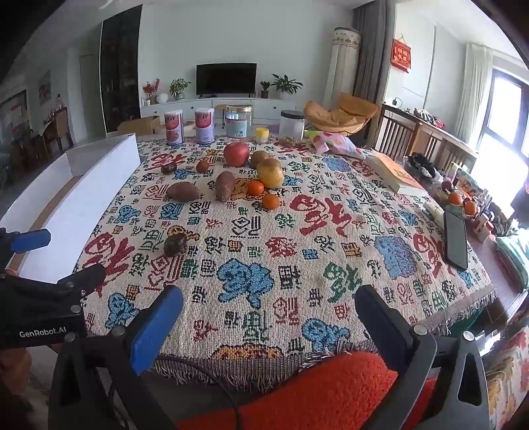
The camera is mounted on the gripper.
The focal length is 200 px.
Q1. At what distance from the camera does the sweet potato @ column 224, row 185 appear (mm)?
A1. I'd say 375 millimeters.

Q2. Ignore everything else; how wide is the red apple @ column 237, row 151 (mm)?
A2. About 63 millimeters, judging by the image.

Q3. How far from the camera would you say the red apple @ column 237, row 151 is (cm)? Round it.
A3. Approximately 47 centimeters.

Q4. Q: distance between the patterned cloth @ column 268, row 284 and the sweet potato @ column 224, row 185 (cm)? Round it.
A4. roughly 21 centimeters

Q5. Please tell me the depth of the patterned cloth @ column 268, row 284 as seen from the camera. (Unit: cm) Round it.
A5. Estimated at 26 centimeters.

